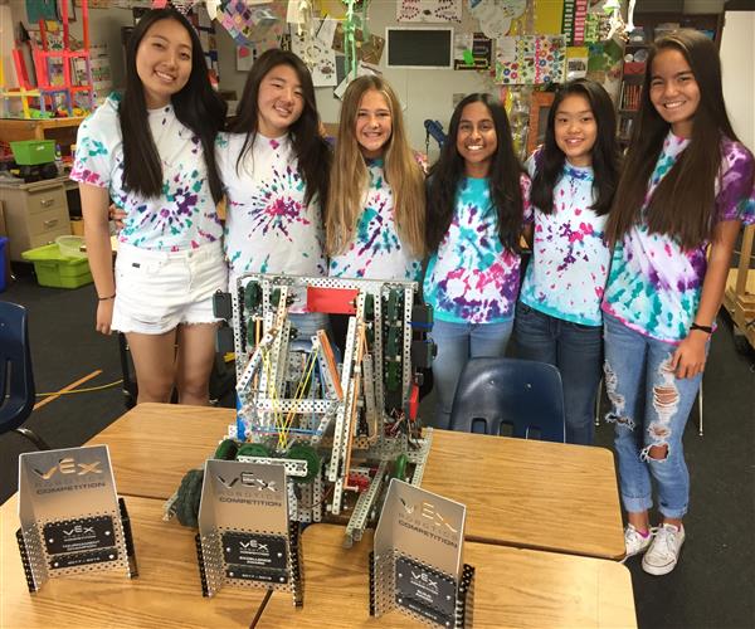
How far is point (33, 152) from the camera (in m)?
4.90
